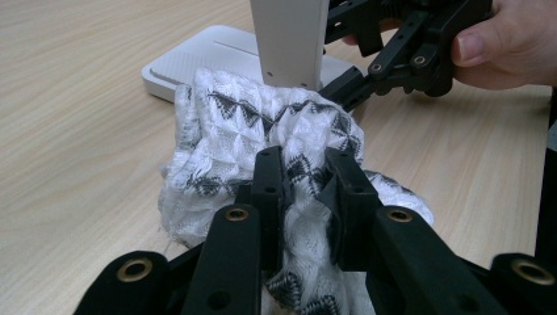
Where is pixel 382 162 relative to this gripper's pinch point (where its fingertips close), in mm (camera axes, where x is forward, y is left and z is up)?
(99, -68, 4)

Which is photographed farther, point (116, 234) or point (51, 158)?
point (51, 158)

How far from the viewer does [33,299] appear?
5.37 inches

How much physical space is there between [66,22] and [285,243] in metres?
0.365

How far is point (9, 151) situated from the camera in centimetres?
19.0

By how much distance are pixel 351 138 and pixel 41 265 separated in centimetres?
16.7

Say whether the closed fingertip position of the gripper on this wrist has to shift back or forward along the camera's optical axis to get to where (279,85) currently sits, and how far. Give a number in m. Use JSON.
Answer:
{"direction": "forward", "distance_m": 0.075}

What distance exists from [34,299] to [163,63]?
0.176m

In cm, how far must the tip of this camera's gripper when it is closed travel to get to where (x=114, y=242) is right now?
11.6

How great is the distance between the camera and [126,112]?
0.734 ft

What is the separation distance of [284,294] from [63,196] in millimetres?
165

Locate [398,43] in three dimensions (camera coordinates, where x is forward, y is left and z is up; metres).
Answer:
(0.166, -0.070, 0.067)

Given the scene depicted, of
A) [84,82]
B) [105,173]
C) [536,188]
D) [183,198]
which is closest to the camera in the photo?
[183,198]

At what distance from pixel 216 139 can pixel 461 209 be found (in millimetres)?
177

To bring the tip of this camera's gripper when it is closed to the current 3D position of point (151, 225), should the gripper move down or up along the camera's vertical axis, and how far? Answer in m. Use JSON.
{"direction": "down", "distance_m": 0.032}

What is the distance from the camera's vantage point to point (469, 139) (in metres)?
0.236

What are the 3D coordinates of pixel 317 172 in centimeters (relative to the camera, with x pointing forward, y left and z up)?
(8.5, -1.2, -0.4)

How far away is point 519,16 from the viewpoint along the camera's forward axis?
168 mm

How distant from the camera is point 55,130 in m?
0.206

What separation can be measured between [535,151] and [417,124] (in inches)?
3.80

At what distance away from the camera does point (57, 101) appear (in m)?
0.225

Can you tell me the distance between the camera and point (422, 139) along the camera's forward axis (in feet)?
0.759

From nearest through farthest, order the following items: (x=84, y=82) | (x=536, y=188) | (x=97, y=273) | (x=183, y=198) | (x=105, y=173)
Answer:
(x=183, y=198)
(x=97, y=273)
(x=105, y=173)
(x=536, y=188)
(x=84, y=82)

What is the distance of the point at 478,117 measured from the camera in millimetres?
257

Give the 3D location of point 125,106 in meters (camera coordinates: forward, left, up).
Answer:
(0.227, 0.122, 0.041)

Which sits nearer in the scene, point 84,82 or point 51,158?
point 51,158

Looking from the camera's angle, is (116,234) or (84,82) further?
(84,82)
